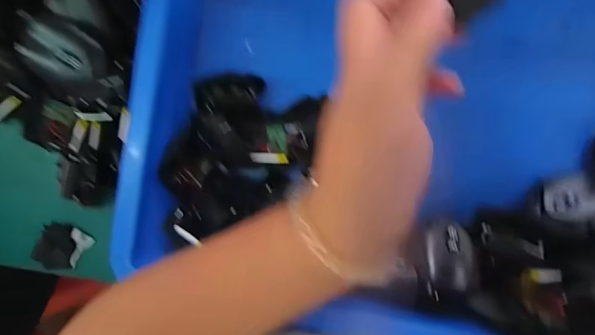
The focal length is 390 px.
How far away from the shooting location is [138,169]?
11.11 inches

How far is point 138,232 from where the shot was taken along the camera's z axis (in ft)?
0.940

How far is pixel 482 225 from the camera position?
306 millimetres

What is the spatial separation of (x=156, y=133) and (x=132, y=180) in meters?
0.040

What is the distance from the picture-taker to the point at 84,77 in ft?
0.958

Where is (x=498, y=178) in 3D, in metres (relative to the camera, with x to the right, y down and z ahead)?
(0.185, 0.011, 0.379)

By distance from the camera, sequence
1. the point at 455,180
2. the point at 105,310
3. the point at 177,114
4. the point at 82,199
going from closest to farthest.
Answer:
the point at 105,310 → the point at 177,114 → the point at 82,199 → the point at 455,180

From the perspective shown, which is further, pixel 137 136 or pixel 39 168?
pixel 39 168

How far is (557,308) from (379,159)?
0.192 m

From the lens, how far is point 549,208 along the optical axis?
1.012 ft

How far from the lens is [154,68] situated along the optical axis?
0.927ft

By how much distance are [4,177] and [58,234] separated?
13.3 centimetres

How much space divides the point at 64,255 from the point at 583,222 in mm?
442

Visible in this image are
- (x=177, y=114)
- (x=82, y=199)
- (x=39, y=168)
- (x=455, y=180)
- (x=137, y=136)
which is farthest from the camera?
(x=39, y=168)

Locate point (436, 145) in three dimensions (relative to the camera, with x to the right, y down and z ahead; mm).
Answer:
(137, -21, 400)

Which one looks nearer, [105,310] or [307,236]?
[307,236]

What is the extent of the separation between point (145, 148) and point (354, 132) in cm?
17.2

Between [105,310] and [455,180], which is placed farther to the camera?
[455,180]

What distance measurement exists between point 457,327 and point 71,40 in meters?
0.355

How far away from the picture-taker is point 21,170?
1.432ft

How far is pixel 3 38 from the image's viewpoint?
298 mm

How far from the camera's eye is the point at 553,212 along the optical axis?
1.007 ft

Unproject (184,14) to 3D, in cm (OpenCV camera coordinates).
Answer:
(-9.0, -12.0, 30.4)
